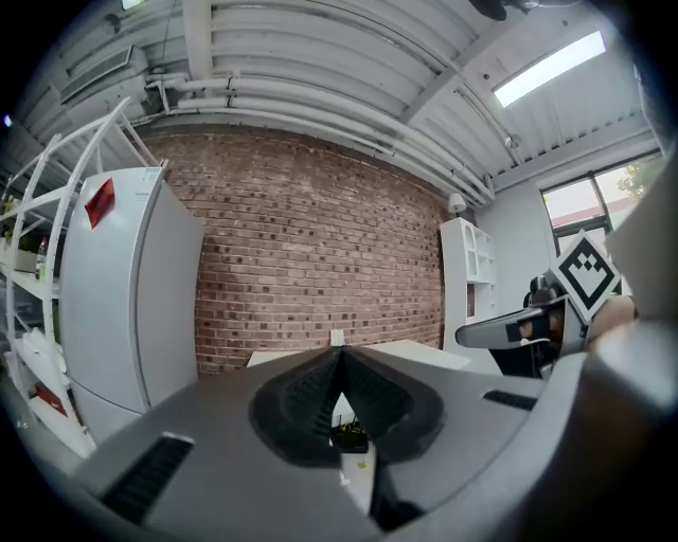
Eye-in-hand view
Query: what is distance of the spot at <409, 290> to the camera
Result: 1.36 m
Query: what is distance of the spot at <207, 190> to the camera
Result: 0.83 m
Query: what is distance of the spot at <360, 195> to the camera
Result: 1.28 m
